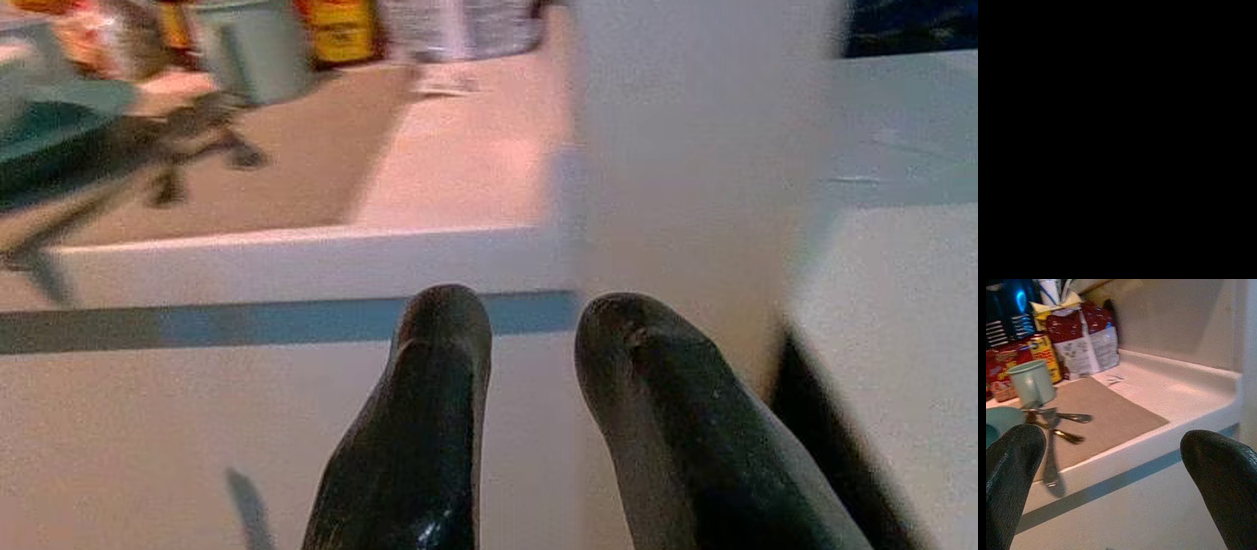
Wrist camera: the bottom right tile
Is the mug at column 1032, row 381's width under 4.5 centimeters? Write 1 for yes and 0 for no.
0
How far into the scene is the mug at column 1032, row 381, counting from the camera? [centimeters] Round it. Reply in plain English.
The range from the camera to the mug at column 1032, row 381 is 44 centimeters.
